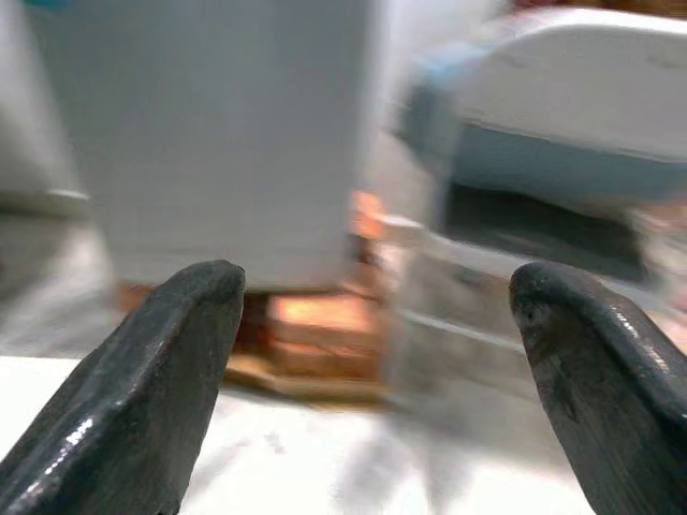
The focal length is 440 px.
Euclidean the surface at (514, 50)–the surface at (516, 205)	35 centimeters
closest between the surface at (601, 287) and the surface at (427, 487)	The surface at (601, 287)
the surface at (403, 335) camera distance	85 centimeters
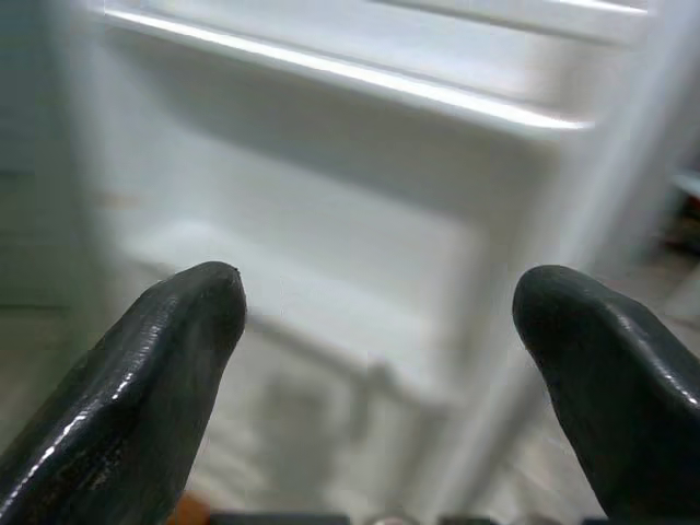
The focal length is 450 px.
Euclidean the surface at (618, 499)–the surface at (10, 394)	103 centimeters
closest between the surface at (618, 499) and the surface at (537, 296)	The surface at (618, 499)
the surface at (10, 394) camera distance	81 centimeters
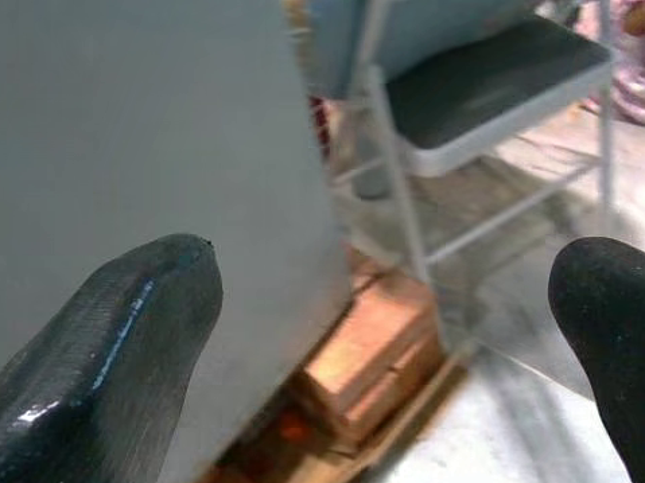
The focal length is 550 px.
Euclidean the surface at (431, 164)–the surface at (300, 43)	23 centimeters
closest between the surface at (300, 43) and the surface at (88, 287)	The surface at (88, 287)
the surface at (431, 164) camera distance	70 centimeters
